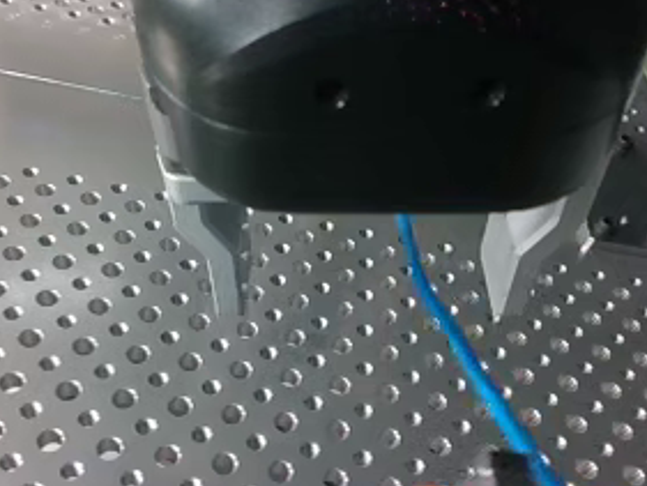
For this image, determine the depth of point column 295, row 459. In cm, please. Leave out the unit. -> 25.2
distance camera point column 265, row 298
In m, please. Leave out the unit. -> 0.301
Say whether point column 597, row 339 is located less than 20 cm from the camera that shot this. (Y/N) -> N
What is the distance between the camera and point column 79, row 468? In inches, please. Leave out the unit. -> 9.3
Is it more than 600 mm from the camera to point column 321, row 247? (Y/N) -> N
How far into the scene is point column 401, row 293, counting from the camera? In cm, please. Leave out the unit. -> 31.8
